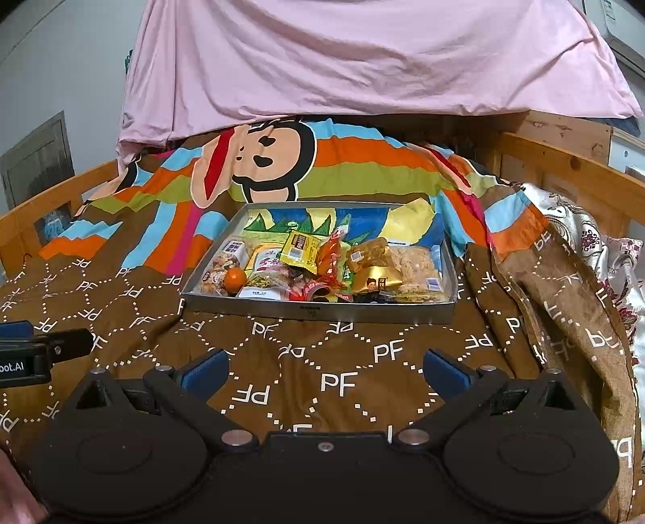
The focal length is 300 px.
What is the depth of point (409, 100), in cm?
60.9
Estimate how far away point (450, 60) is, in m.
0.518
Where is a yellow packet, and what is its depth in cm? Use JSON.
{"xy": [298, 252], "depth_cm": 40.9}
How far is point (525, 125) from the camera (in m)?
0.525
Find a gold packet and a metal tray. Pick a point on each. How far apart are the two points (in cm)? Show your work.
Gold packet: pixel (370, 279), depth ≈ 35.7 cm
Metal tray: pixel (346, 312), depth ≈ 34.4 cm
Gap in the image plane ≈ 4.8 cm
Depth gap = 35.7 - 34.4 = 1.3 cm
Straight-line distance = sqrt(gap in the image plane^2 + depth gap^2) = sqrt(4.8^2 + 1.3^2) = 5.0 cm
